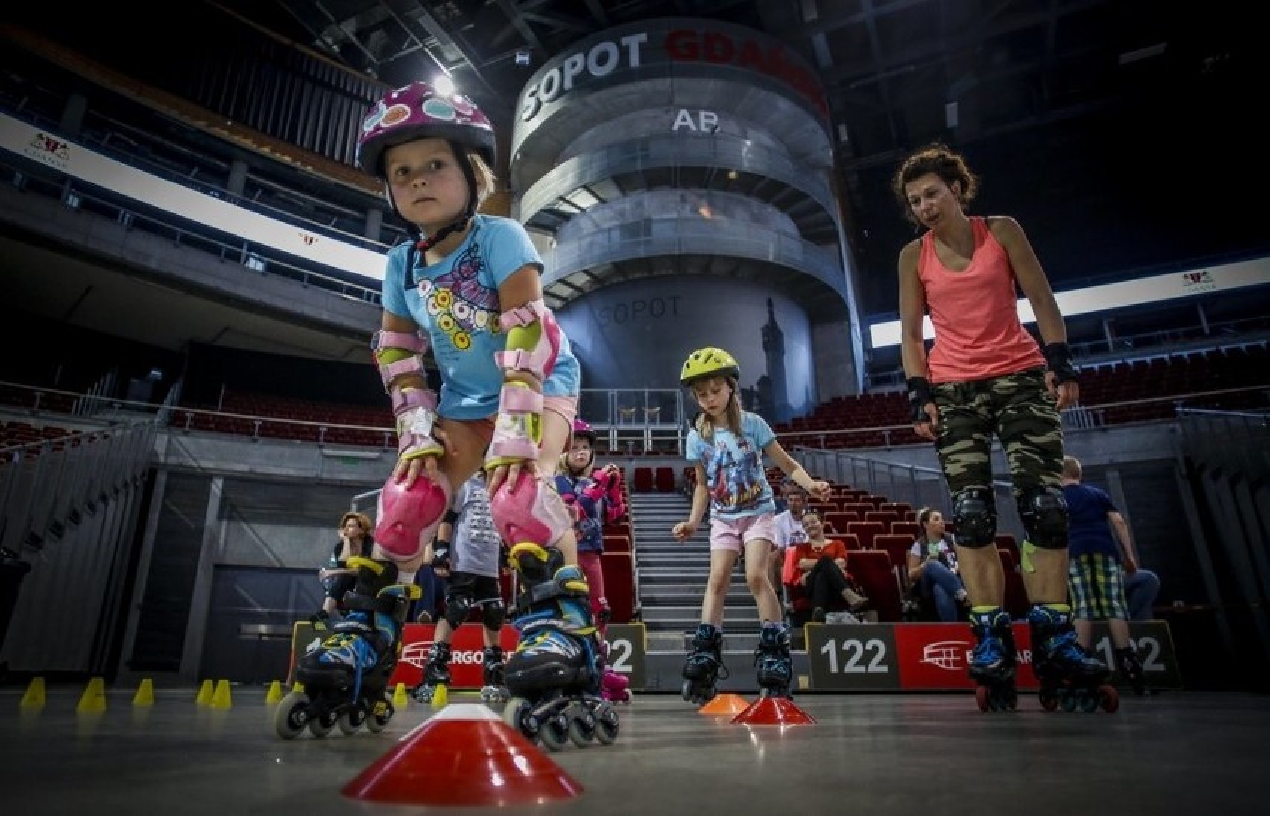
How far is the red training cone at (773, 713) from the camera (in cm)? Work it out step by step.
Endpoints: (731, 721), (815, 721)
True span ≈ 31.8 cm
Apparent span = 815 − 731 = 84 px
Focal length ≈ 690 px
Depth = focal length × true span / apparent span = 690 × 31.8 / 84 = 261.2 cm
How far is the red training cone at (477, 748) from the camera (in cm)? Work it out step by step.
Endpoints: (342, 789), (582, 789)
True span ≈ 36.5 cm
Apparent span = 582 − 342 = 240 px
Depth = focal length × true span / apparent span = 690 × 36.5 / 240 = 104.9 cm
